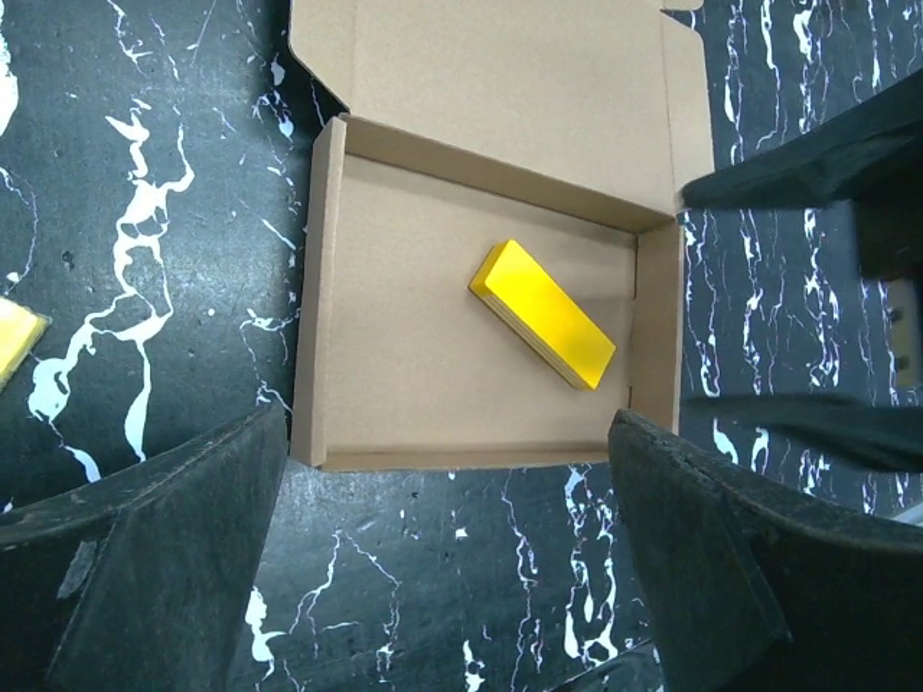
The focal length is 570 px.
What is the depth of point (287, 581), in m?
0.23
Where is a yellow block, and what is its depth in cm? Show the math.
Location: (511, 281)
Edge pixels: (524, 338), (567, 295)
Size in pixels = √((567 − 524)² + (338 − 295)²) = 61 px
Physical size ≈ 3.1 cm
Distance = focal length × physical size ÷ size in pixels = 570 × 3.1 ÷ 61 = 29.0 cm
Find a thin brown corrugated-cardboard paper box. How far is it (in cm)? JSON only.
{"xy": [542, 123], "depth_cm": 26.7}
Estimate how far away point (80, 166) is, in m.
0.19
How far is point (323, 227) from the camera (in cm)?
20.9
